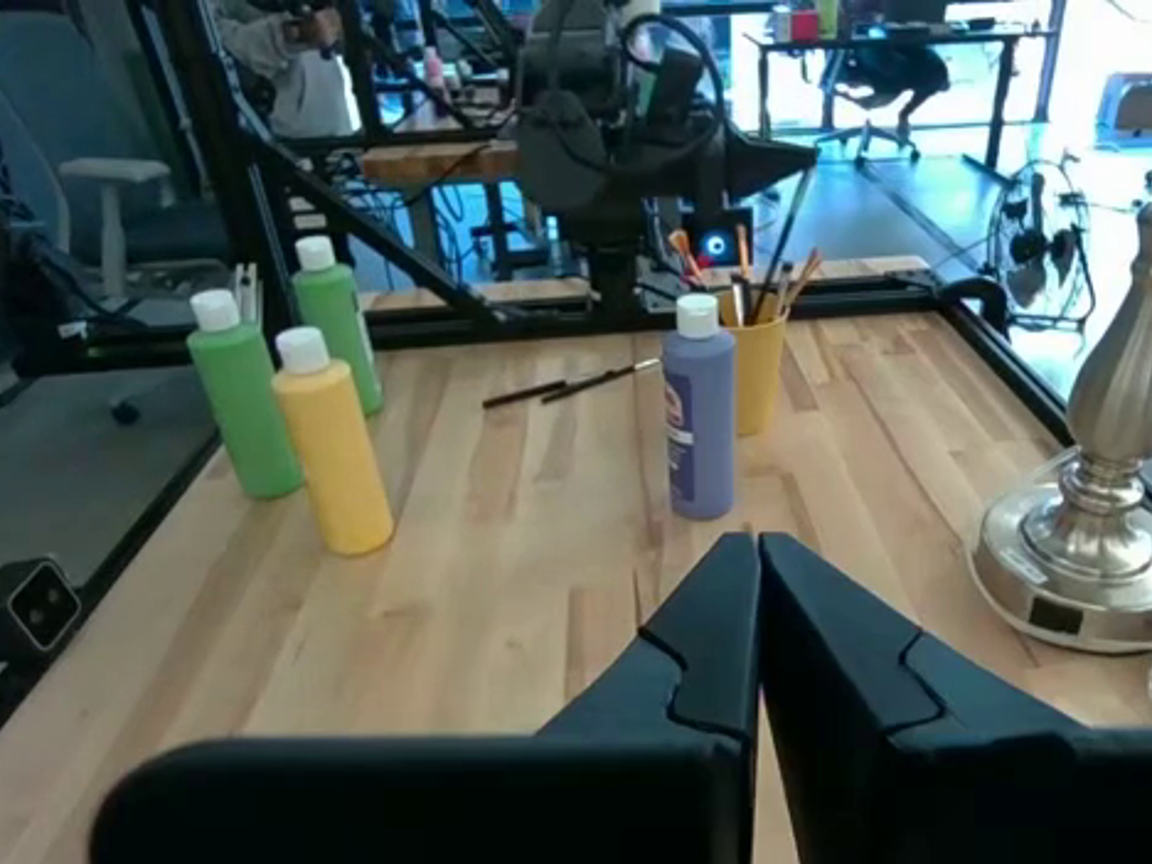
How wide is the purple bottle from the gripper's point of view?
The purple bottle is approximately 4.6 centimeters in width.
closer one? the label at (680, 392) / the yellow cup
Between the label at (680, 392) and the yellow cup, the one that comes first in depth is the label.
